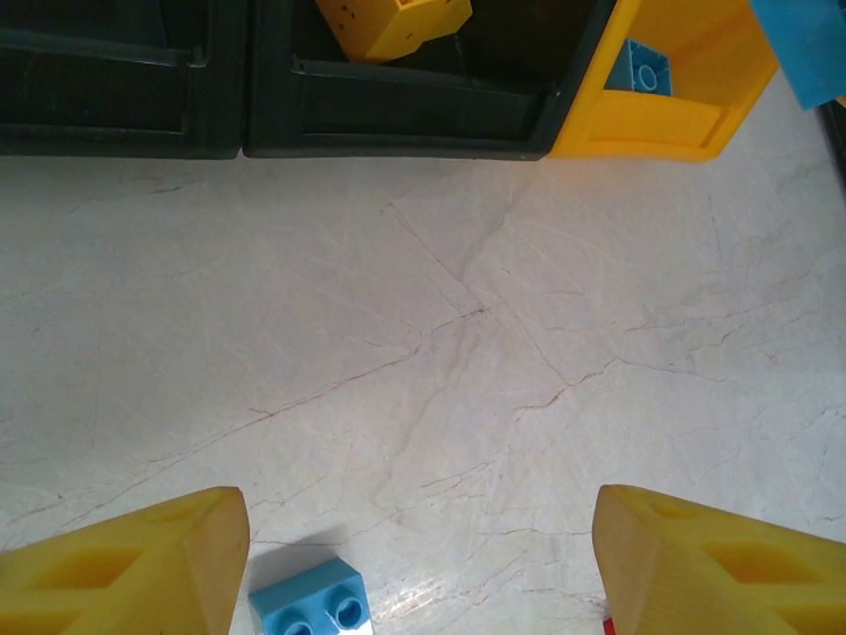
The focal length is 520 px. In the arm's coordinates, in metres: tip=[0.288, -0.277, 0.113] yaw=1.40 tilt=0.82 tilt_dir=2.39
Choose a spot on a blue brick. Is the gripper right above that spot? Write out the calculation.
Blue brick: at (311, 603)
Where the gripper would land: (275, 476)
Error right in the picture ~ 0.007 m
Error up in the picture ~ -0.035 m
Picture right, in the arm's axes = (cos(yaw), sin(yaw)) = (cos(1.40), sin(1.40)) = (0.170, 0.985)
Picture up, in the arm's axes = (-sin(yaw), cos(yaw)) = (-0.985, 0.170)
Move = error right * picture right + error up * picture up = 0.007 * (0.170, 0.985) + (-0.035) * (-0.985, 0.170) = (0.036, 0.001) m
Goal = tip + move = (0.288, -0.277) + (0.036, 0.001) = (0.324, -0.276) m
Length of the move = sqrt(0.036**2 + 0.001**2) = 0.036 m
Lined up (within 0.02 m)? 0.036 >= 0.02, so no
